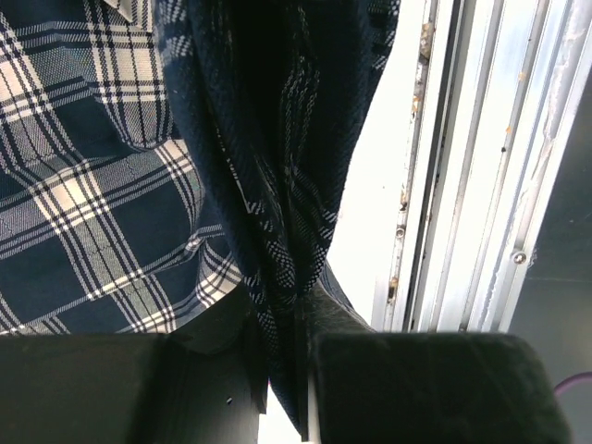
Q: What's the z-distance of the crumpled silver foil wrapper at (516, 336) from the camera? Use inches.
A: Not in this picture.
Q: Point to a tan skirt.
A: No tan skirt in this image.
